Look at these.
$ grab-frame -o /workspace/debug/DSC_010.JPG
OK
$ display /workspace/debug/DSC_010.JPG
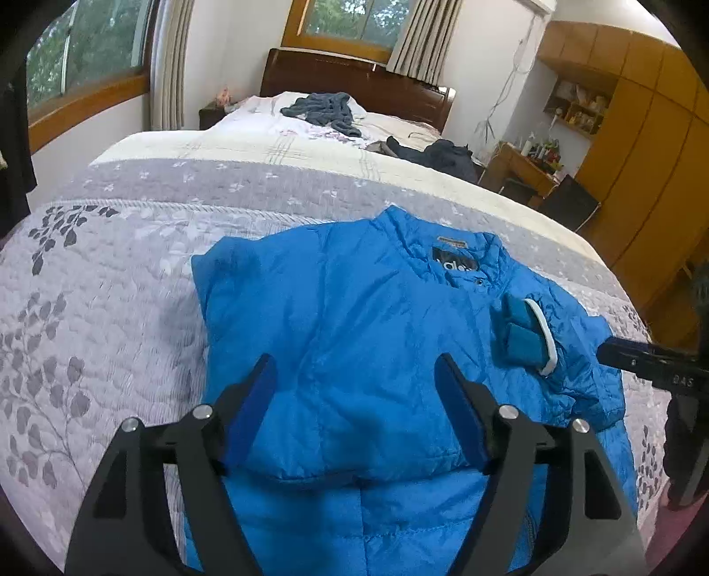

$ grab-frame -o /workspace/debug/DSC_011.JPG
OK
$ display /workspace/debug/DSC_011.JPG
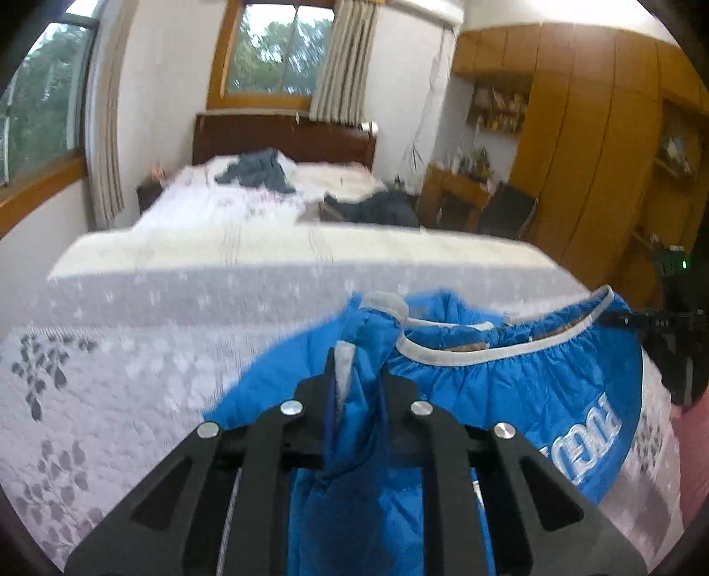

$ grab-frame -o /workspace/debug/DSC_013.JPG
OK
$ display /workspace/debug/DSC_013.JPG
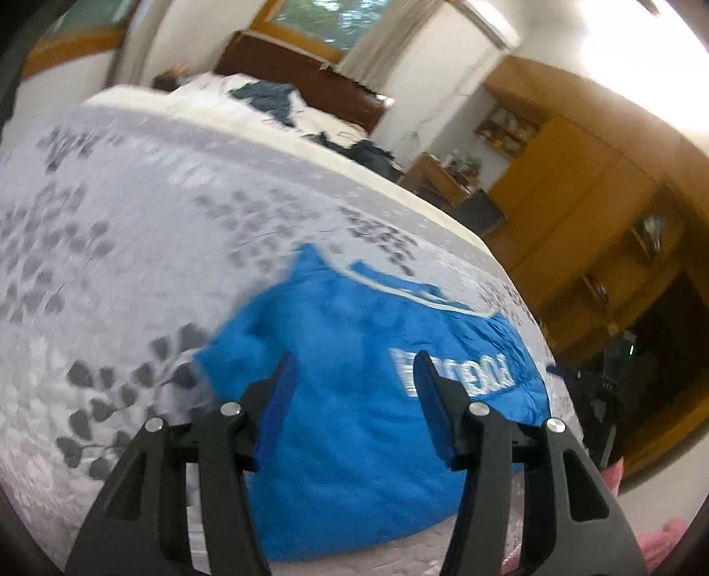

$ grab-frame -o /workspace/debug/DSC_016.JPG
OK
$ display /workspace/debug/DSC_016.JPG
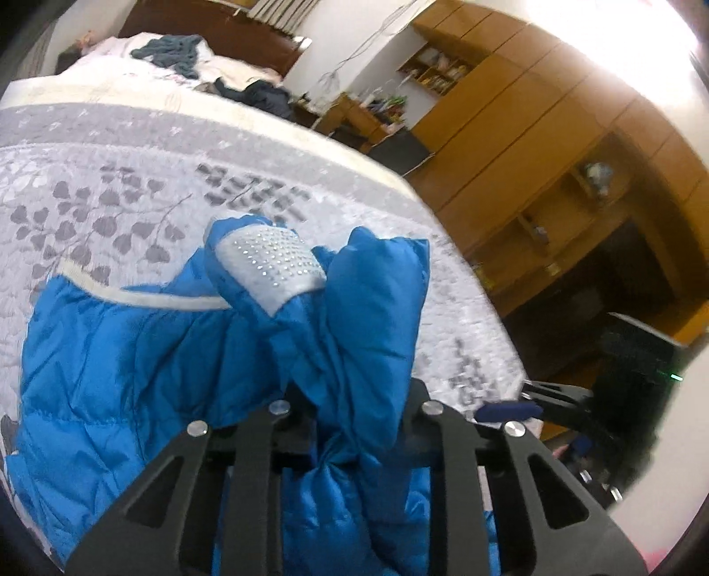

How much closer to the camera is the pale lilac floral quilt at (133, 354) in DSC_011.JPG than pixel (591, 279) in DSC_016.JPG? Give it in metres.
1.93 metres
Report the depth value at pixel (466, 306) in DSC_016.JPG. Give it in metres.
0.63 metres
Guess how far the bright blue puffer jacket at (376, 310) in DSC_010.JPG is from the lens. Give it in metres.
0.20 metres
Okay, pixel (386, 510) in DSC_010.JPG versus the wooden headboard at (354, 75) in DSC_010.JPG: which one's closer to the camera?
pixel (386, 510) in DSC_010.JPG
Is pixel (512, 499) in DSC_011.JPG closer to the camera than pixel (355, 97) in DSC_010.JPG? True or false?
true
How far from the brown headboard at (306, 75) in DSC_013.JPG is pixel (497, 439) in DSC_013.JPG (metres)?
2.96 metres
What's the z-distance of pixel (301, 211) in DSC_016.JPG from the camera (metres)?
0.39 metres
